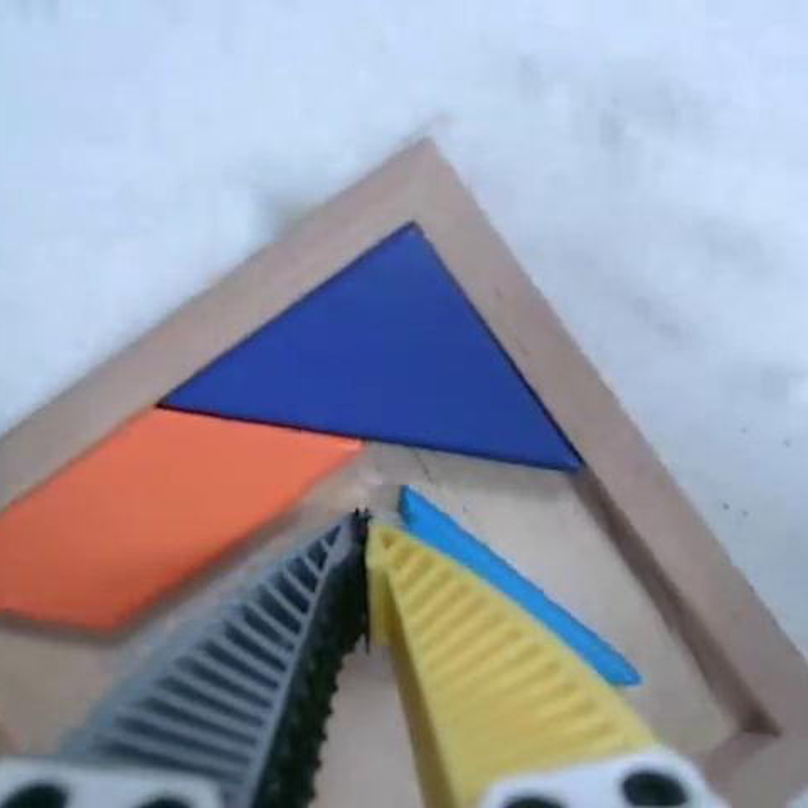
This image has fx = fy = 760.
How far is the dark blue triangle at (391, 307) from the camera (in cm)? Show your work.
True size ≈ 3.5 cm
Opposite edges: (371, 438), (404, 228)
Size in pixels = √((404 − 371)² + (438 − 228)²) = 213 px
Depth = focal length × true size ÷ size in pixels = 760 × 3.5 ÷ 213 = 12.5 cm
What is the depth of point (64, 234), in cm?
13.2
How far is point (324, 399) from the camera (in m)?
0.123
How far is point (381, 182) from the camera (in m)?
0.126
